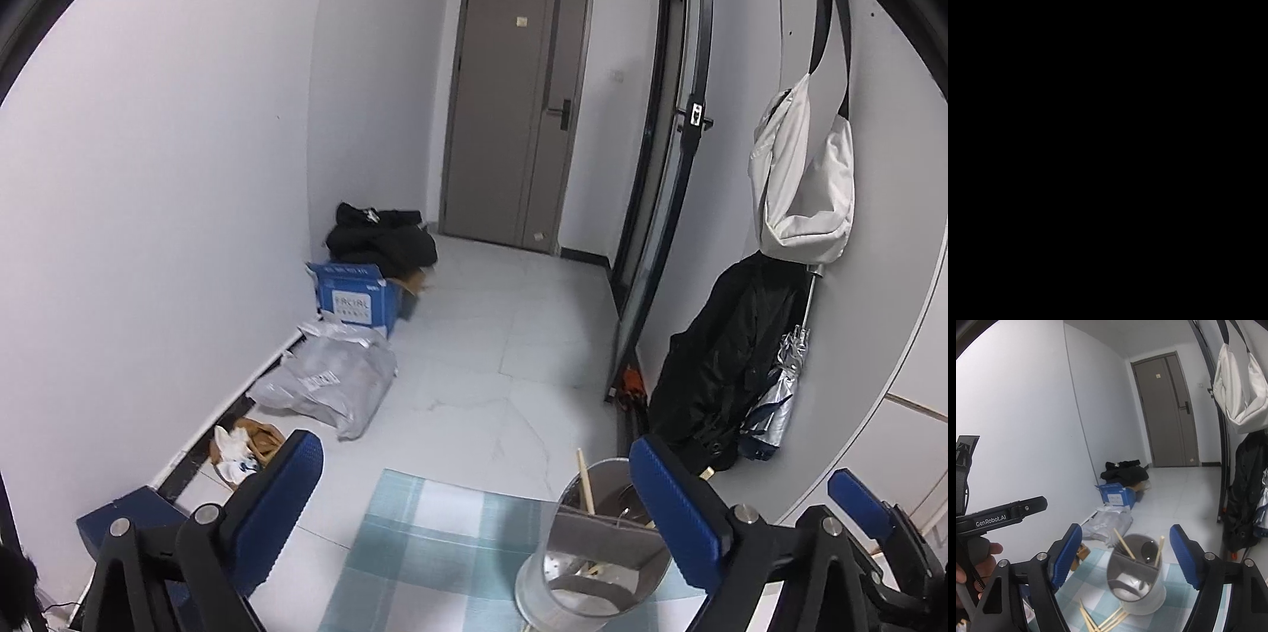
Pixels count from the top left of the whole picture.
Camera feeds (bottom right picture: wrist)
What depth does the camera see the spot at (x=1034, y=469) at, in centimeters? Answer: 96.2 cm
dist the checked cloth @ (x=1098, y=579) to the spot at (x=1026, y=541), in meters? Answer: 0.772 m
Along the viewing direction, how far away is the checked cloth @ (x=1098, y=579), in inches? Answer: 14.0 in
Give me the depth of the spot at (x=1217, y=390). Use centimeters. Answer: 30.6 cm
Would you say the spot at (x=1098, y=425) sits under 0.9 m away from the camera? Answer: nope
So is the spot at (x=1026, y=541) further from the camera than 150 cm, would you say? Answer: nope
